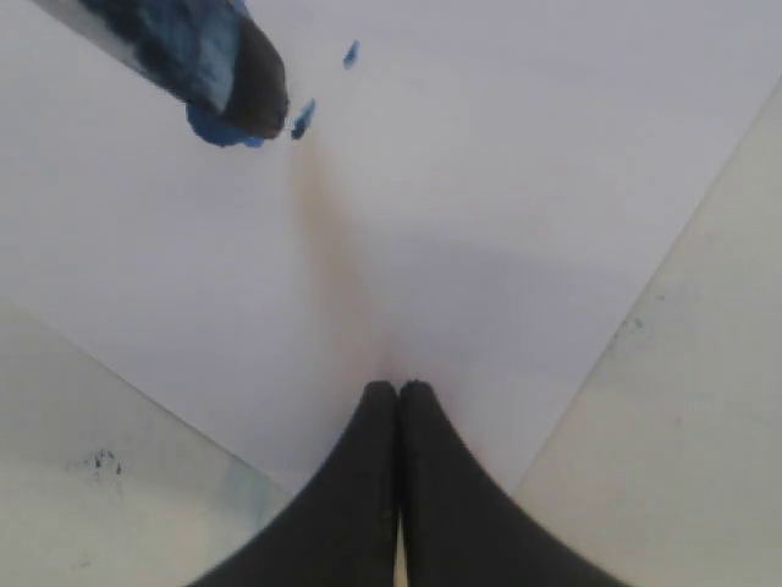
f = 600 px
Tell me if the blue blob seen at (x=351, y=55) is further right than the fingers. No.
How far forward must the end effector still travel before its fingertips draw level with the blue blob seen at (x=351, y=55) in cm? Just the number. 4.5
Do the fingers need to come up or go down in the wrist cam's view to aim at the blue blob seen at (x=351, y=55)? up
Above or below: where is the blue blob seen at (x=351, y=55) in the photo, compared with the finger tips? Above.
